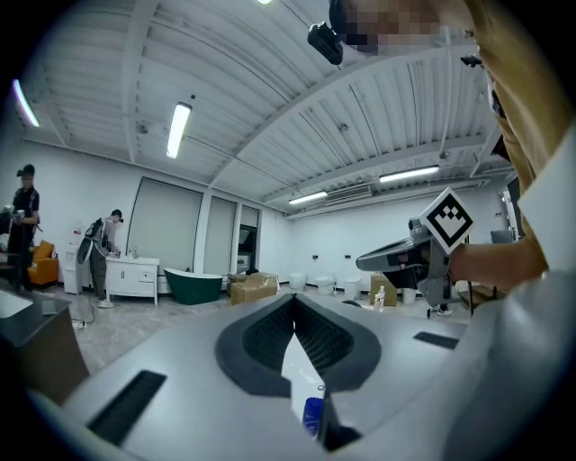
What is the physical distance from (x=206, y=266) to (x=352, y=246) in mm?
4013

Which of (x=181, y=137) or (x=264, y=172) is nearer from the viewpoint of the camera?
(x=181, y=137)

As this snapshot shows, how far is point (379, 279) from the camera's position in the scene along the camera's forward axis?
251.1cm

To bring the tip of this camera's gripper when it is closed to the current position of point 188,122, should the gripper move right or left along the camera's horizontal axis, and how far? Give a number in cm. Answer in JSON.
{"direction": "left", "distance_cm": 151.6}

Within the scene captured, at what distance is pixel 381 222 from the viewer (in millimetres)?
3355

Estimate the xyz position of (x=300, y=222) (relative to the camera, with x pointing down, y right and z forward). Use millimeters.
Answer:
(-226, 367, 5108)

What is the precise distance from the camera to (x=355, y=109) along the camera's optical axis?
4.351ft

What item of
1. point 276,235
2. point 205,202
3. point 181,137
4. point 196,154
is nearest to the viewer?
point 181,137

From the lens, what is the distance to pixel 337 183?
3.248 metres

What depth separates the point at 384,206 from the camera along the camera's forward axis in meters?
3.339

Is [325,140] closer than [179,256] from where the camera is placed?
Yes

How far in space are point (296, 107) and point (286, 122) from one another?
0.419m

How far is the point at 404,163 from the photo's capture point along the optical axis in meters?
2.137

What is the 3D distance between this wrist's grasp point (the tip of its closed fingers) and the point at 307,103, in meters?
1.819

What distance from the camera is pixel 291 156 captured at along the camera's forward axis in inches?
92.59

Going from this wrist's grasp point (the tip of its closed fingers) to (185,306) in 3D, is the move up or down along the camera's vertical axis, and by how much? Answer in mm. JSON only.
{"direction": "down", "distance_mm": 1399}

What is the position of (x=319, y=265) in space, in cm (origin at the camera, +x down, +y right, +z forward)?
(120.2, 97.2, 433.9)

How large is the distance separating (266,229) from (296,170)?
7.366ft

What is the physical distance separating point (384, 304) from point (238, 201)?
4535 millimetres

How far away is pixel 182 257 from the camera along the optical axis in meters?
2.621

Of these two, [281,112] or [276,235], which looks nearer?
[281,112]

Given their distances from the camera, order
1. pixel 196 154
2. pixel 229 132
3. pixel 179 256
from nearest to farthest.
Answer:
pixel 229 132 < pixel 196 154 < pixel 179 256

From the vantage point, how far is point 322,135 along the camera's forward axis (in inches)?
72.49

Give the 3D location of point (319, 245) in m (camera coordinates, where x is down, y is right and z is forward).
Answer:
(0.554, 0.986, 4.457)

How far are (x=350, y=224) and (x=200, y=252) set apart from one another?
416.5 cm

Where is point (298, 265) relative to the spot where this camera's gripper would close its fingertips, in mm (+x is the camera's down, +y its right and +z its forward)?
(1279, 281, 4751)

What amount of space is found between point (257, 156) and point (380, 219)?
3462mm
